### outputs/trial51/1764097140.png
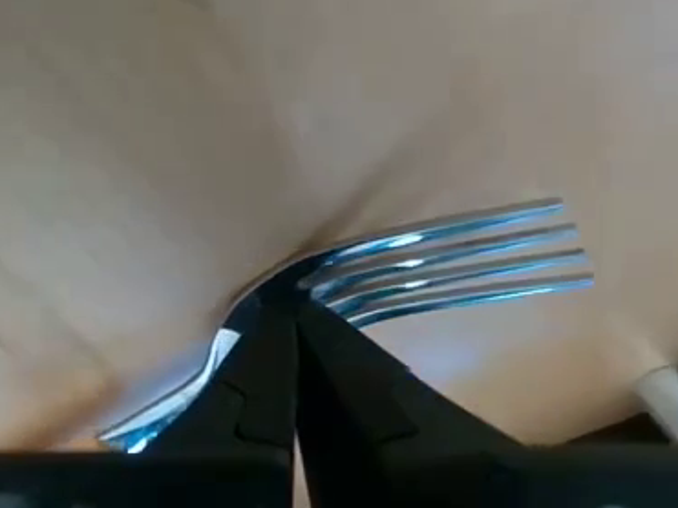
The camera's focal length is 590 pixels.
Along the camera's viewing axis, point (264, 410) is 7 cm out.
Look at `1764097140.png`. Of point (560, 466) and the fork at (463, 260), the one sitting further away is the fork at (463, 260).
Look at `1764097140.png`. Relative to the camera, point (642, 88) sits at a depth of 11 cm.
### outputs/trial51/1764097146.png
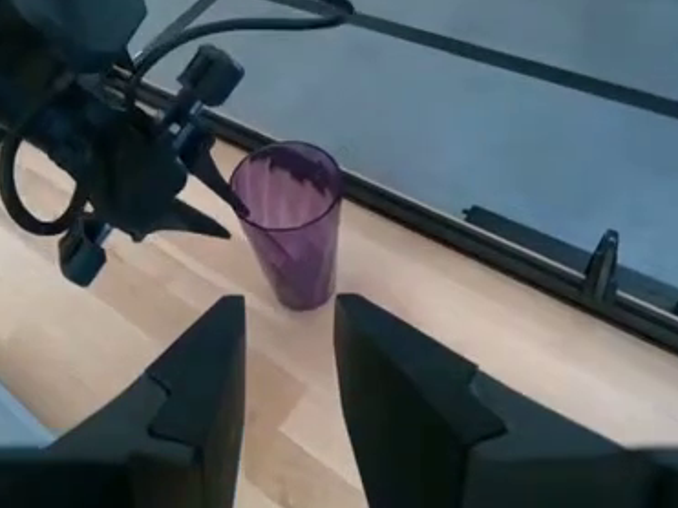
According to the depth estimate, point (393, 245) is 62 cm from the camera.
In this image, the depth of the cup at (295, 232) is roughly 45 cm.
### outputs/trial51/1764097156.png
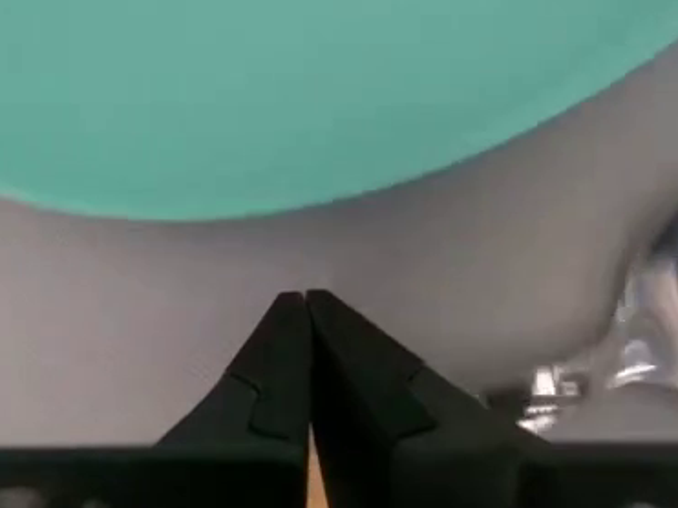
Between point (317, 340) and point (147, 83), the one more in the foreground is point (317, 340).
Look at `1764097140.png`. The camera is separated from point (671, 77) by 11 cm.
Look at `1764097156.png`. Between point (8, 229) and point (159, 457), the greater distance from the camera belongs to point (8, 229).
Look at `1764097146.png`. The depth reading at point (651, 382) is 54 cm.
